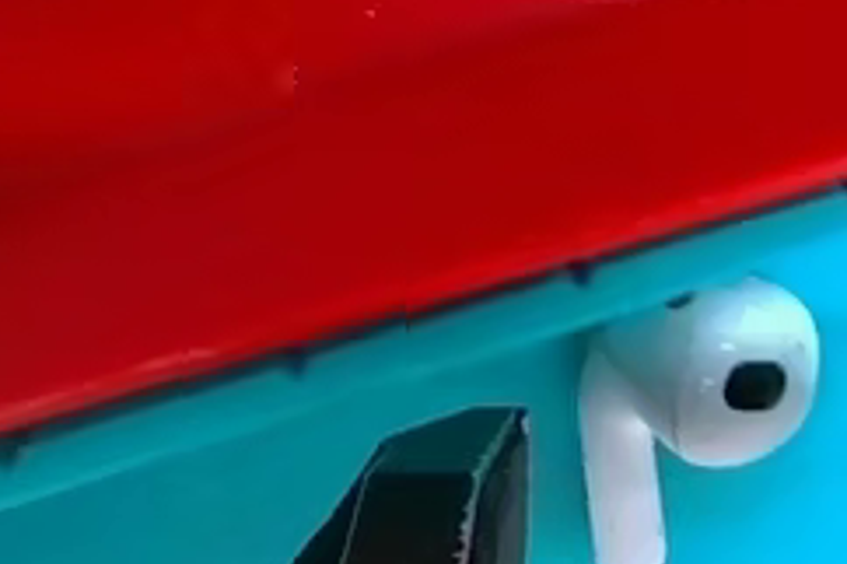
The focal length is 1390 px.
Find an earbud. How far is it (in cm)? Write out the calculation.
Position in the image: (705, 380)
Endpoints: (588, 492), (783, 292)
Apparent span = √((783 - 588)² + (492 - 292)²) = 279 px
True span ≈ 2.4 cm
Depth = focal length · true span / apparent span = 1390 · 2.4 / 279 = 12.0 cm
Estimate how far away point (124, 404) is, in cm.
7.7
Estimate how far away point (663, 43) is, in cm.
10.1
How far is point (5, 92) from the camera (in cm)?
10.0
